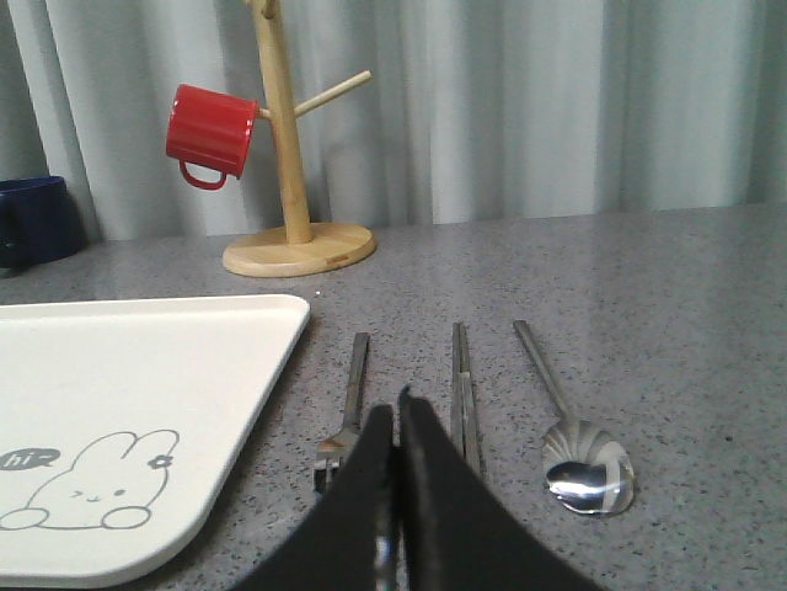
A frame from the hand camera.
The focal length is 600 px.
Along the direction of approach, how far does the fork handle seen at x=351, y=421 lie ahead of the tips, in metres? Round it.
approx. 0.17 m
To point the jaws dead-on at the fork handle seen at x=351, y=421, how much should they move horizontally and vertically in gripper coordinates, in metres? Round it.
0.02 m left; 0.11 m down
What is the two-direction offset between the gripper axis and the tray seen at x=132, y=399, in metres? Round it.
0.15 m left; 0.12 m down
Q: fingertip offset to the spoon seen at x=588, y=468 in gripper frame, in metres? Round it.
0.08 m right; 0.09 m down; 0.11 m forward
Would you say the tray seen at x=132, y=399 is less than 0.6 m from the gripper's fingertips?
yes
